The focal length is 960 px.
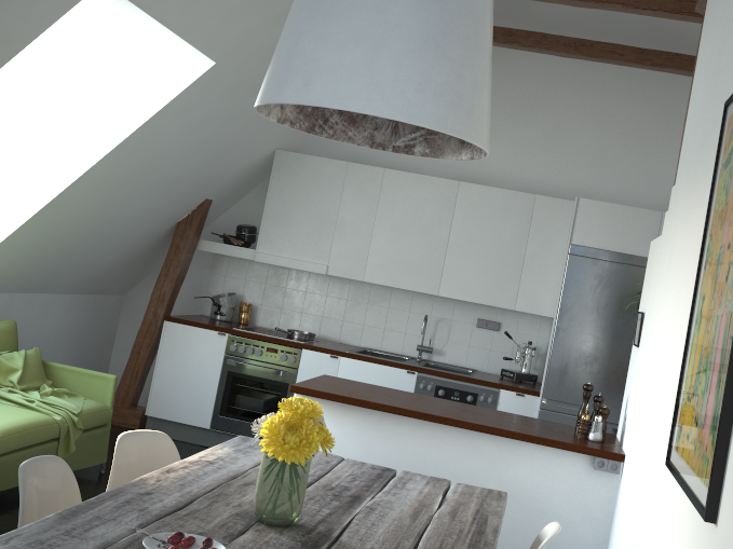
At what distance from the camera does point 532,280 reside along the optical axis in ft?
23.8

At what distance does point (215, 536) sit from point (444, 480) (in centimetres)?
144

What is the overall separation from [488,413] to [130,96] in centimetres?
281

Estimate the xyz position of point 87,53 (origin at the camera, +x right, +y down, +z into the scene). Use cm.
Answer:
(-167, -133, 581)

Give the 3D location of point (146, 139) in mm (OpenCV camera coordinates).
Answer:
(-1350, -832, 5952)

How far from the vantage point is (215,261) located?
822 cm

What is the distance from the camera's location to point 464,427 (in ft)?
15.4

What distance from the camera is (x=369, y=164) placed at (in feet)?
26.2

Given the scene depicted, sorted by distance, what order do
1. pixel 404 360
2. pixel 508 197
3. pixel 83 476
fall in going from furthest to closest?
pixel 404 360, pixel 508 197, pixel 83 476

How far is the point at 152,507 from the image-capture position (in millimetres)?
2793

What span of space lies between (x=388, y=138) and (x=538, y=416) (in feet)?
13.9

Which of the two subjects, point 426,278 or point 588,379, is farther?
point 426,278

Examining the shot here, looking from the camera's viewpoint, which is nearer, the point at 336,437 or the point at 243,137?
the point at 336,437

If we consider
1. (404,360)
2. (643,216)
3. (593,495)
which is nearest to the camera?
(593,495)

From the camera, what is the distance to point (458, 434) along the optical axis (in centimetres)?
476

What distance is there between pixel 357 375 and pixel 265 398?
2.40ft

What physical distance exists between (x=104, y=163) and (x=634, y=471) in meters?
3.59

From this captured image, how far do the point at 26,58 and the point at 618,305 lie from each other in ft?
14.0

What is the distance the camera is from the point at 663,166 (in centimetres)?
752

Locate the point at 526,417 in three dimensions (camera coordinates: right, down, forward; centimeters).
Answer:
(88, 79, 527)

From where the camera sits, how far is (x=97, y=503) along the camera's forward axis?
2.75m

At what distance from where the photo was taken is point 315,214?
24.9ft

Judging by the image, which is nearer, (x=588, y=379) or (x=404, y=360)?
(x=588, y=379)
